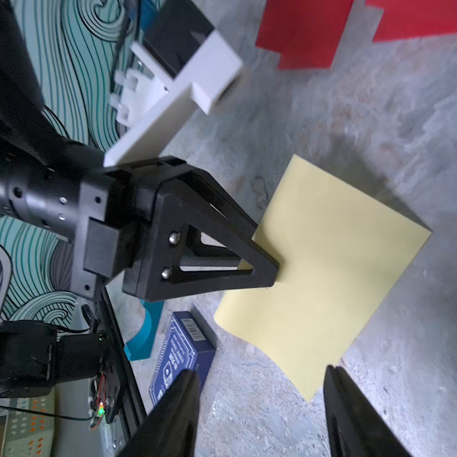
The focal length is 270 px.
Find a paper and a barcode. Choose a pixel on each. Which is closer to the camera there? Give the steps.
Paper: at (342, 244), depth ≈ 15.3 cm
Barcode: at (189, 323), depth ≈ 25.9 cm
Depths: 15.3 < 25.9
Closer to the camera: paper
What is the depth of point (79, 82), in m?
0.546
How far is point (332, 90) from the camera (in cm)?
18.4
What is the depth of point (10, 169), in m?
0.156
